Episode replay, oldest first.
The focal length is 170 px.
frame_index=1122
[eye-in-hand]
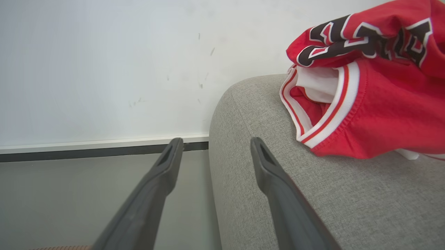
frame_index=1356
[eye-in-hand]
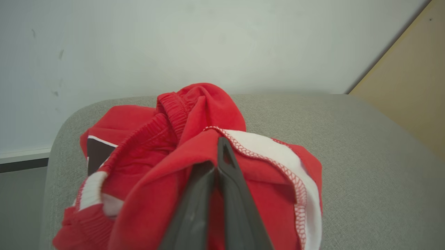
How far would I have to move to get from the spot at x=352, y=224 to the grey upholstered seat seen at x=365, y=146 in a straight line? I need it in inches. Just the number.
8.4
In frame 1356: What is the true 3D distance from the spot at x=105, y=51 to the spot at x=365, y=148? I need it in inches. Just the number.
22.1
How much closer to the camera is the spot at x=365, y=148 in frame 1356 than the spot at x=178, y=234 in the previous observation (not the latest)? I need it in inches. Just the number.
2.3
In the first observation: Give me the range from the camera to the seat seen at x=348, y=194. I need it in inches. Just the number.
5.1
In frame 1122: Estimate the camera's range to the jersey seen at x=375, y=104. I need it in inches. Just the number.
5.2
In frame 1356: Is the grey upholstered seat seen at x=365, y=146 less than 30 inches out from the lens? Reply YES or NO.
YES.
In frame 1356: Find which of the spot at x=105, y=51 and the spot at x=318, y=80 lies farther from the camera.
spot at x=318, y=80
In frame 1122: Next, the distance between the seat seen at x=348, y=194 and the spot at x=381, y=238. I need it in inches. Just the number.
1.4
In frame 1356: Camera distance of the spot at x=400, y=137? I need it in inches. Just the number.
16.7
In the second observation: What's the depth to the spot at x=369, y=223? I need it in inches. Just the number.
7.8
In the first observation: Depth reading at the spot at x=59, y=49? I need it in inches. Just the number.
15.1
